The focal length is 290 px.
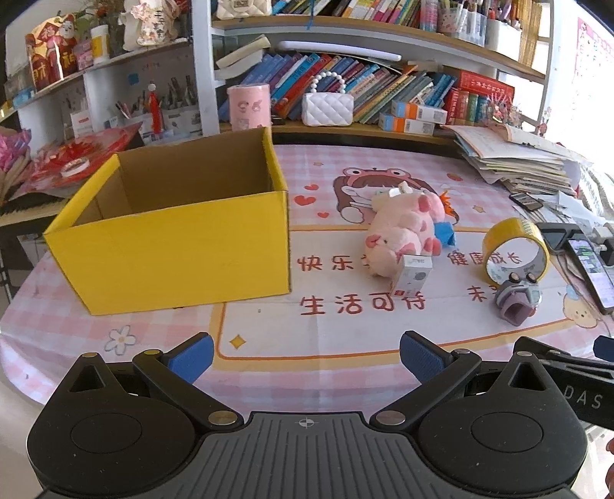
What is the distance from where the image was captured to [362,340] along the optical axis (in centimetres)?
25.9

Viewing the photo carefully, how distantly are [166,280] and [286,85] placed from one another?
0.62 meters

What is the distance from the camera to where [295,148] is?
640 millimetres

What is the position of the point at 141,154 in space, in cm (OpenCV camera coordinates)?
(-24.7, -16.3, 34.9)

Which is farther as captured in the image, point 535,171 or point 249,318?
point 535,171

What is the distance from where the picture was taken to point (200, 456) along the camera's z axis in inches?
1.79

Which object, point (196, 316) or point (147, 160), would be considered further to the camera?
point (147, 160)

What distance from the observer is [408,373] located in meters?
0.23

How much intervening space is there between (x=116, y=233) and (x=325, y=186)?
36.1 centimetres

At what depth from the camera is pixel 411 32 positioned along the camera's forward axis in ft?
1.57

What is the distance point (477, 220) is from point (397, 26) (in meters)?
0.49

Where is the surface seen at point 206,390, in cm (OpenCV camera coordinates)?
(-8.7, 10.7, 21.7)

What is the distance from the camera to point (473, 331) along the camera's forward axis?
0.863ft

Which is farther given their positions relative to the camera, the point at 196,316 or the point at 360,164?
the point at 360,164

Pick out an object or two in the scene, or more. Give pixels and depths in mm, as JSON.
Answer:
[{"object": "small grey-blue toy", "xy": [517, 299], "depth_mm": 249}, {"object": "pink plush pig", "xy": [404, 222], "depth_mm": 296}, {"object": "small white box", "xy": [413, 275], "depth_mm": 267}, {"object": "desk", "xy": [326, 326], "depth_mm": 271}, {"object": "yellow box", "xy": [172, 245], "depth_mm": 230}]

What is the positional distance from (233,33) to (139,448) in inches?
33.67

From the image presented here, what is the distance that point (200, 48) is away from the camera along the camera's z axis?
48.6 centimetres

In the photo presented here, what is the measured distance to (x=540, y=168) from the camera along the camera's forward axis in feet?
1.56
